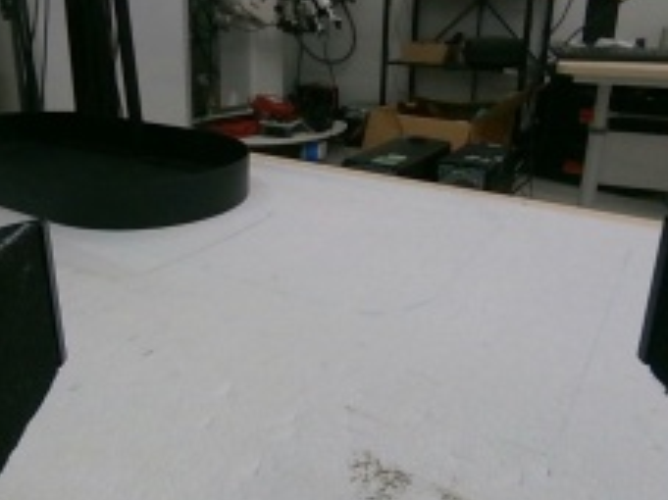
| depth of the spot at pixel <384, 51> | 313.4 centimeters |
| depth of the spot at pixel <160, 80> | 205.4 centimeters |
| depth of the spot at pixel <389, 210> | 41.0 centimeters |
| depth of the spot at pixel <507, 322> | 26.5 centimeters |
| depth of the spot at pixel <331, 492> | 17.5 centimeters |
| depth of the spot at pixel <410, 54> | 319.5 centimeters |
